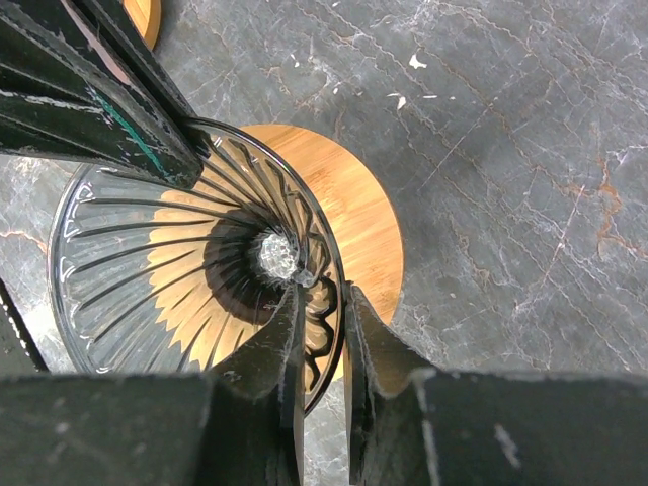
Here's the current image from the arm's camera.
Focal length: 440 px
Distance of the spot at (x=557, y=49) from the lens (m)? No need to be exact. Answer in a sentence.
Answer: The spot at (x=557, y=49) sits about 0.25m away.
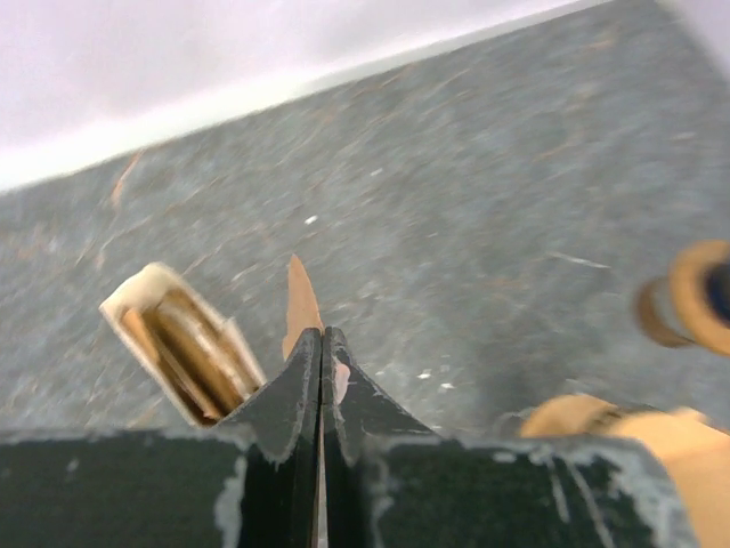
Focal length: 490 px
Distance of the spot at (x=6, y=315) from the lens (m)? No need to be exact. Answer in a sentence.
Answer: The spot at (x=6, y=315) sits about 0.45m away.
